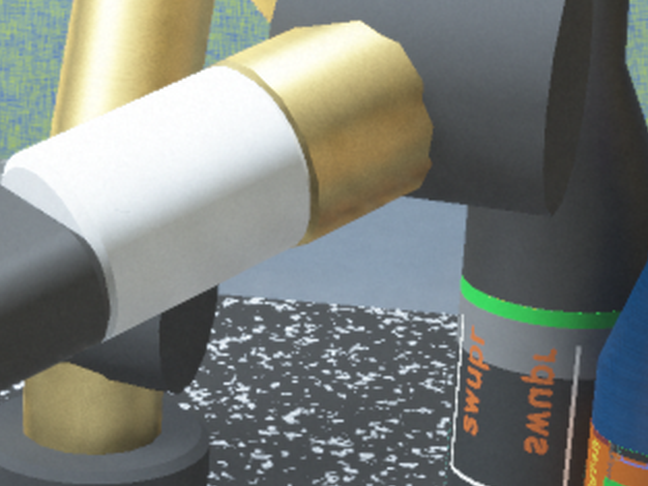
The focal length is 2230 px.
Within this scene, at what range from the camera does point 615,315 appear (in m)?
0.826

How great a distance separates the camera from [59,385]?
951mm

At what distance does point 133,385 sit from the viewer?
37.62 inches

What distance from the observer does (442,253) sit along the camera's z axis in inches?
76.95

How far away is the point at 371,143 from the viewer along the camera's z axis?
657 millimetres

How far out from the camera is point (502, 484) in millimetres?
848

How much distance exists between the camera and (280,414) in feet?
3.635

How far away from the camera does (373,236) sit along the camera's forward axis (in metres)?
1.989
